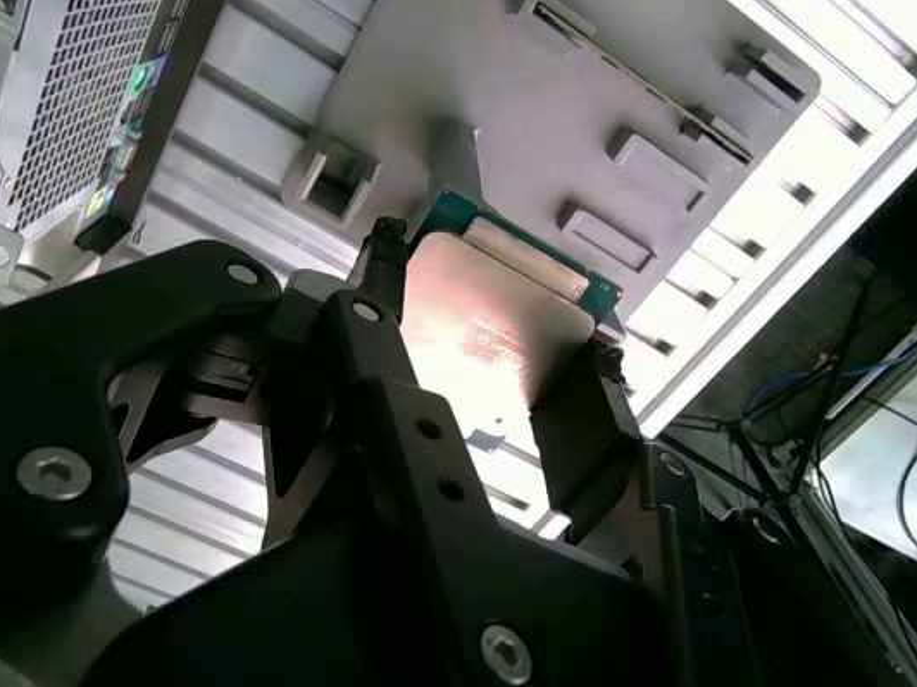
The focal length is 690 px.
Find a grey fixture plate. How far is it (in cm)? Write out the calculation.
Location: (454, 43)
Opposite edges: (366, 25), (722, 207)
Apparent size = √((722 - 366)² + (207 - 25)²) = 400 px
Physical size ≈ 21.7 cm
Depth = focal length · physical size / apparent size = 690 · 21.7 / 400 = 37.4 cm
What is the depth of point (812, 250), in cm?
40.4
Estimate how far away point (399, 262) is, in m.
0.13
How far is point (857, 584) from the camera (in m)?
1.16
